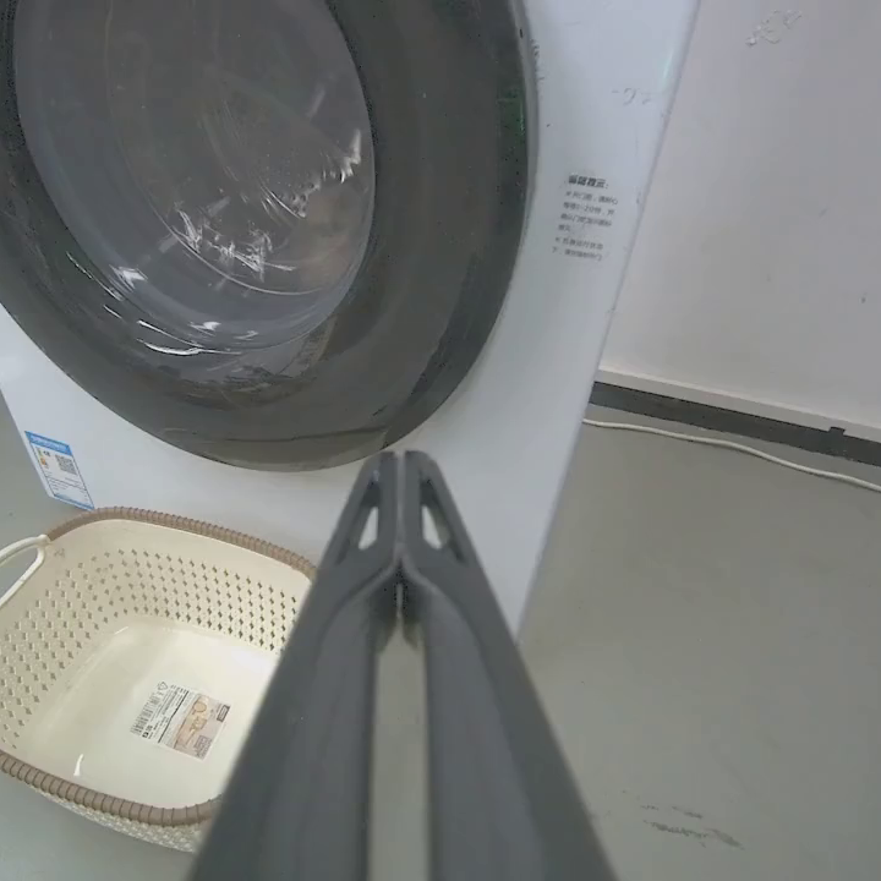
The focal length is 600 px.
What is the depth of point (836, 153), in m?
0.71
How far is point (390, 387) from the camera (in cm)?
41.0
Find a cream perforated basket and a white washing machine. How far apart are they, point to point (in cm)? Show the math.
Cream perforated basket: at (97, 683), depth ≈ 60.5 cm
White washing machine: at (286, 200), depth ≈ 43.4 cm
Gap across the image ≈ 47.9 cm
Depth gap = 60.5 - 43.4 = 17.1 cm
Distance = sqrt(gap across the image^2 + depth gap^2) = sqrt(47.9^2 + 17.1^2) = 50.9 cm
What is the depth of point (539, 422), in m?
0.44
